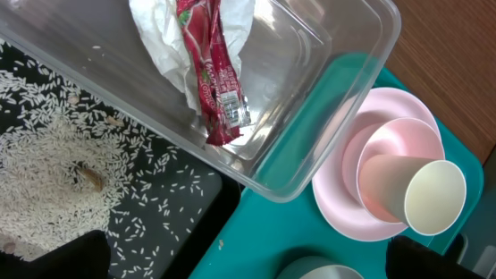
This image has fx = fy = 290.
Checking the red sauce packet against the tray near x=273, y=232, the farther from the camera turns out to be the tray.
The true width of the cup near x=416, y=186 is 7 cm.
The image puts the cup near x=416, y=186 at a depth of 27 cm.
